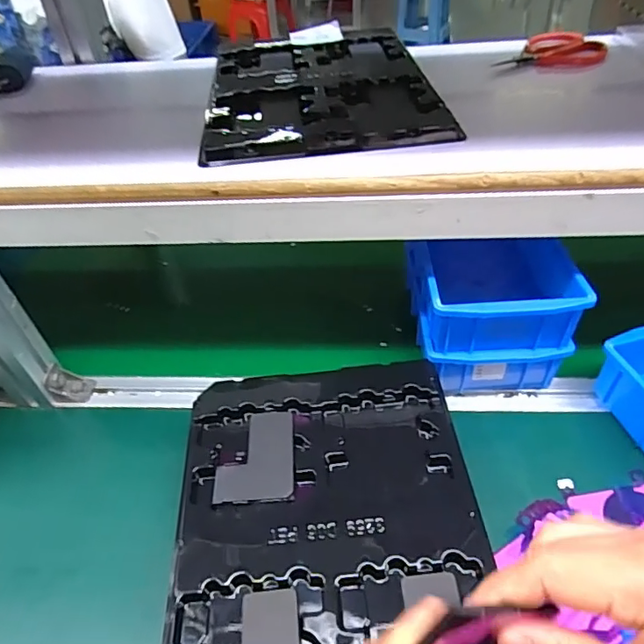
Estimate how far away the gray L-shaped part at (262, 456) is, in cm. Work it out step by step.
Edges: (253, 414), (252, 501)
True size across the line of sight ≈ 7.0 cm
Size in the image = √((253 − 252)² + (501 − 414)²) = 87 px
Focal length ≈ 510 px
Depth = focal length × true size / size in the image = 510 × 7.0 / 87 = 41.0 cm
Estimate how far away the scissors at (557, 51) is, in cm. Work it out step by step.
Edges: (497, 62), (603, 61)
True size across the line of sight ≈ 11.2 cm
Size in the image = √((603 − 497)² + (62 − 61)²) = 106 px
Depth = focal length × true size / size in the image = 510 × 11.2 / 106 = 53.9 cm
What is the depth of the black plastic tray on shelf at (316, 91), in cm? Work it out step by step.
Edges: (198, 156), (462, 129)
True size across the line of sight ≈ 26.2 cm
Size in the image = √((462 − 198)² + (156 − 129)²) = 265 px
Depth = focal length × true size / size in the image = 510 × 26.2 / 265 = 50.4 cm
